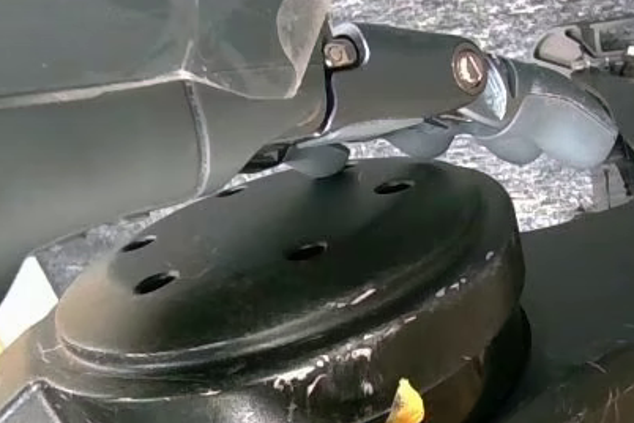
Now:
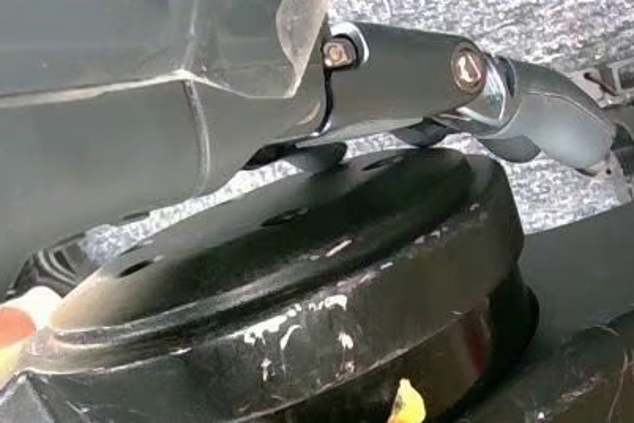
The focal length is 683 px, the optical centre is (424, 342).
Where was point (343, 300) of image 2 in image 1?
[368, 352]
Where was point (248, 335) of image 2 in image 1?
[277, 381]
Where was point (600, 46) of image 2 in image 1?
[584, 3]
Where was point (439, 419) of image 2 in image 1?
out of view
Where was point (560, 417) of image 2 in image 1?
out of view
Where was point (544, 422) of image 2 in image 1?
out of view
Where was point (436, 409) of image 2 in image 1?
out of view
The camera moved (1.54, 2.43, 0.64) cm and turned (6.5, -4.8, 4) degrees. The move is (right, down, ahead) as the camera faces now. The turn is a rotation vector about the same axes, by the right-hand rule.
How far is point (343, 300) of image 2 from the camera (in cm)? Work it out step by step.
Same point in image 1: (368, 352)
Lens distortion: small
With the camera's turn undone = (368, 352) rotated by (-6.5, 4.8, -4) degrees = (429, 432)
Parallax in y = 432 - 300 = 132 px
Pixels from centre = 432 - 342 = 90 px
Depth = (focal length · move down - pixels from centre · move ahead) / parallax = (683 · 2.43 - 90 · 0.64) / 132 = (1659.69 - 57.6) / 132 = 1602.09 / 132 = 12.1 cm
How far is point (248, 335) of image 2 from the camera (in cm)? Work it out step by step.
Same point in image 1: (277, 381)
Lens distortion: small
With the camera's turn undone = (277, 381) rotated by (-6.5, 4.8, -4) degrees = (340, 467)
Parallax in y = 467 - 335 = 132 px
Pixels from centre = 467 - 342 = 125 px
Depth = (focal length · move down - pixels from centre · move ahead) / parallax = (683 · 2.43 - 125 · 0.64) / 132 = (1659.69 - 80) / 132 = 1579.69 / 132 = 12.0 cm
